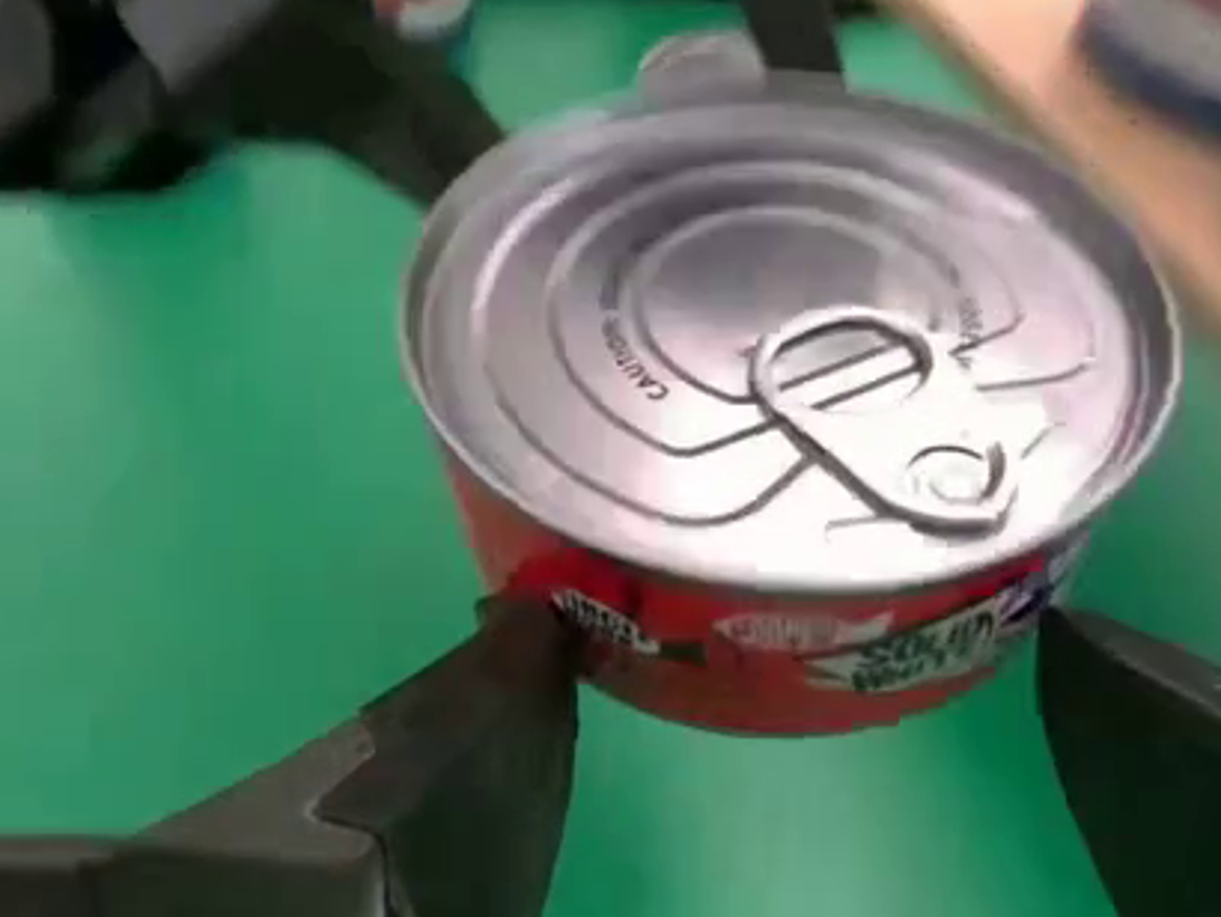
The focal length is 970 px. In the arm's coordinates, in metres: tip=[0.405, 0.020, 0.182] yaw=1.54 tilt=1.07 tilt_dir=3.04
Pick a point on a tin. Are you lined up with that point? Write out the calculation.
Tin: at (790, 328)
Going straight down, the gripper lands at: (813, 632)
Offset right in the picture ≈ -0.006 m
Offset up in the picture ≈ 0.022 m
Picture right, in the arm's axes = (cos(yaw), sin(yaw)) = (cos(1.54), sin(1.54)) = (0.031, 1.000)
Picture up, in the arm's axes = (-sin(yaw), cos(yaw)) = (-1.000, 0.031)
Move = offset right · picture right + offset up · picture up = -0.006 · (0.031, 1.000) + 0.022 · (-1.000, 0.031) = (-0.022, -0.005) m
New position = tip + move = (0.405, 0.020) + (-0.022, -0.005) = (0.383, 0.015) m
Length of the move = √((-0.022)² + (-0.005)²) = 0.023 m
Lined up (within 0.02 m)? 0.023 ≥ 0.02, so no
